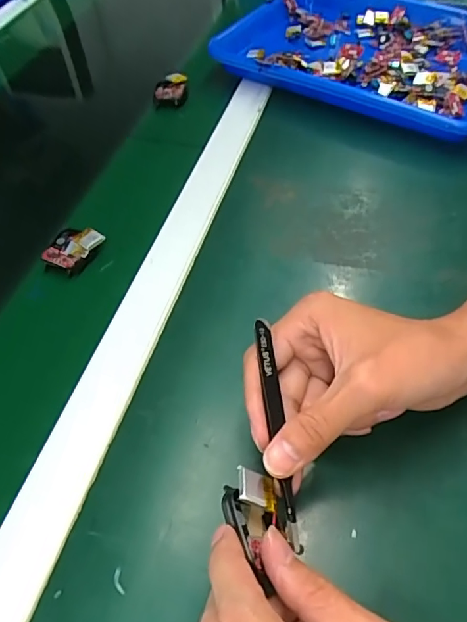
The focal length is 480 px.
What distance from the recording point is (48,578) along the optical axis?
0.26 metres

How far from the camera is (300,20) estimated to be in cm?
63.8

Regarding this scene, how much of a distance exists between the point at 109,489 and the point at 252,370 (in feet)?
0.38

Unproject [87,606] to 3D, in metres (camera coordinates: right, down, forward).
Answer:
(-0.077, 0.156, 0.253)

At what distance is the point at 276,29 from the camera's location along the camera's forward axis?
24.71 inches

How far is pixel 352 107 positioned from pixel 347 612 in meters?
0.47

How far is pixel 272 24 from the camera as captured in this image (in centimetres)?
63.1

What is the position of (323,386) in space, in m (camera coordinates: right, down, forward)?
(0.054, 0.045, 0.283)

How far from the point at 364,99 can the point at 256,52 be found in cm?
17.0

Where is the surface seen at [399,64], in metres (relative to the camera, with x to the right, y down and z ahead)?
(0.190, -0.282, 0.546)

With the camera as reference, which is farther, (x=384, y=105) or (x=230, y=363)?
(x=384, y=105)

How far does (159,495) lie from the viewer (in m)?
0.29

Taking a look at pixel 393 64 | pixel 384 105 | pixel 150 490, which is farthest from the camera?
pixel 393 64

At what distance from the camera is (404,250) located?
1.300 ft

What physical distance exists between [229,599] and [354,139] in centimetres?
44.9

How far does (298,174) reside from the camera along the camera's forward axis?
1.502 ft

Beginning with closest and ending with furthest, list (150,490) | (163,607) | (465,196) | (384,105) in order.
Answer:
(163,607), (150,490), (465,196), (384,105)

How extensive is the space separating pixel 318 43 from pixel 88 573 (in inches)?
24.27

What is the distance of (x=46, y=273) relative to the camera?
1.324ft

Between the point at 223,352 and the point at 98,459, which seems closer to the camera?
the point at 98,459

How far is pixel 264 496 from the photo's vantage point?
0.24 meters

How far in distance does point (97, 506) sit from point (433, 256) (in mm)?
312

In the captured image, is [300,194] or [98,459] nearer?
[98,459]
